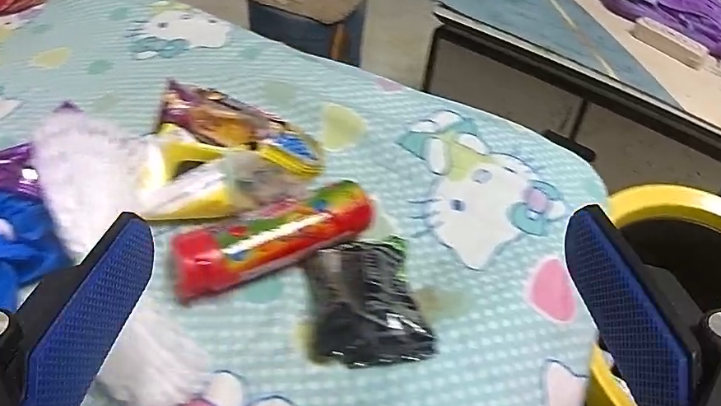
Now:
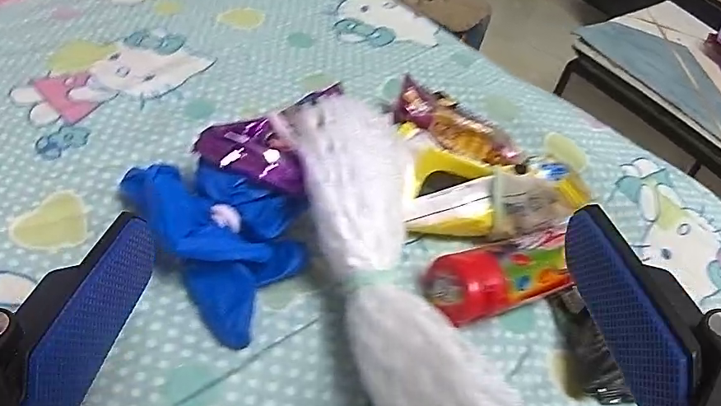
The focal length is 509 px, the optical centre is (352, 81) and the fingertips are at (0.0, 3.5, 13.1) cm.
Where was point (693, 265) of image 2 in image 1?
[491, 212]
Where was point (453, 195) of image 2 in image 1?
[188, 181]
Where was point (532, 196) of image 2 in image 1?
[258, 170]
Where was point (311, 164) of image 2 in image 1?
[41, 172]
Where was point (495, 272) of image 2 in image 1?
[212, 246]
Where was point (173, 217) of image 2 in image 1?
out of view
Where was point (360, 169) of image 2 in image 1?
[79, 170]
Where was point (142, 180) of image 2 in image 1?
out of view
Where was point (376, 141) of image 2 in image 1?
[96, 144]
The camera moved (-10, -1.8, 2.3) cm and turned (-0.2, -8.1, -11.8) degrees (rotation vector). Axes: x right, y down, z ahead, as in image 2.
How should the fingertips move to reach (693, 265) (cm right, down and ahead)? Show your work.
In image 1: (491, 212)
Lens distortion: too large to triangulate
Depth by eye ≈ 23.0 cm
Right of the camera ≈ 19.6 cm
Down from the camera ≈ 10.6 cm
Offset = (right, down, depth) − fingertips = (19.6, 10.6, 23.0) − (0.0, 3.5, 13.1) = (19.6, 7.1, 9.9) cm
Would closing now pinch that exact spot? no
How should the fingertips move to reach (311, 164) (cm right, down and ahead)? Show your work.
In image 1: (41, 172)
Lens distortion: too large to triangulate
Depth by eye ≈ 18.9 cm
Right of the camera = (x − centre x) × depth / focal length = (311 − 352) × 18.9 / 509 = -1.5 cm
Down from the camera = (y − centre y) × depth / focal length = (164 − 81) × 18.9 / 509 = 3.1 cm
Offset = (right, down, depth) − fingertips = (-1.5, 3.1, 18.9) − (0.0, 3.5, 13.1) = (-1.5, -0.4, 5.8) cm
Would closing now pinch that exact spot? no
